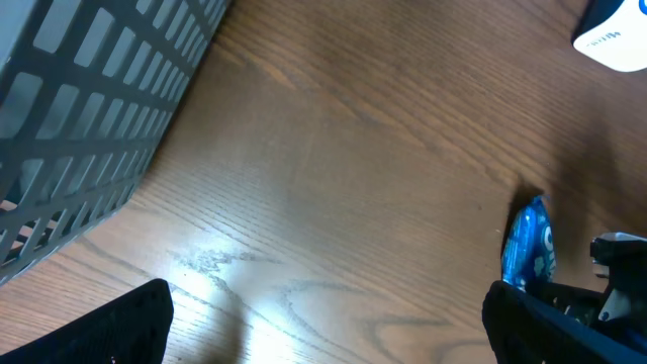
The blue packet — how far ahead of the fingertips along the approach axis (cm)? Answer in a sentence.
Moving straight along its axis, the tool tip reaches the level of the blue packet after 23.3 centimeters.

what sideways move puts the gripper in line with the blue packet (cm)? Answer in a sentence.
The sideways correction needed to align the end effector with the blue packet is 24.0 centimeters to the right.

